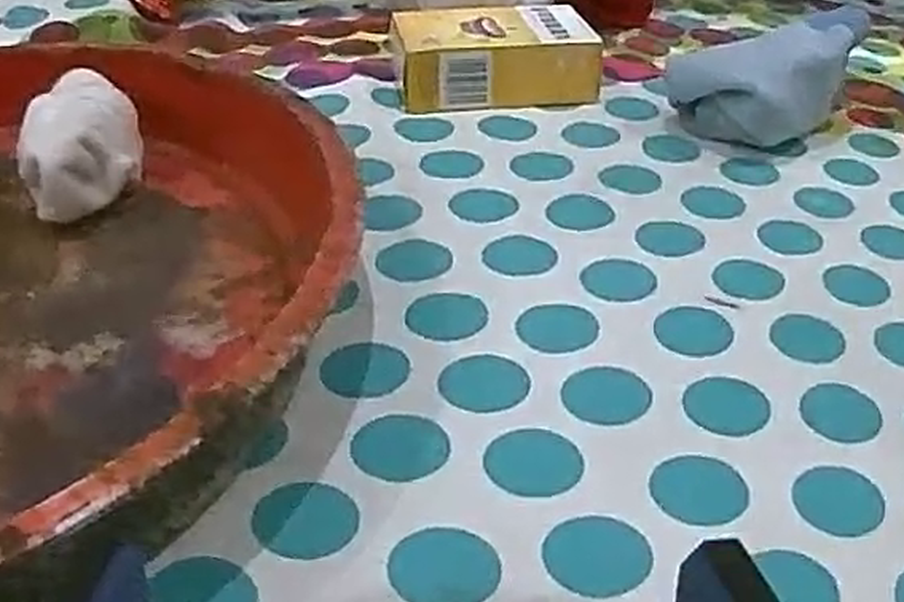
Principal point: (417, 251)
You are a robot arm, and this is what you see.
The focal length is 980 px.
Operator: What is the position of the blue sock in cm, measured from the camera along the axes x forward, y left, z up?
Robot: (35.7, -13.7, 7.8)
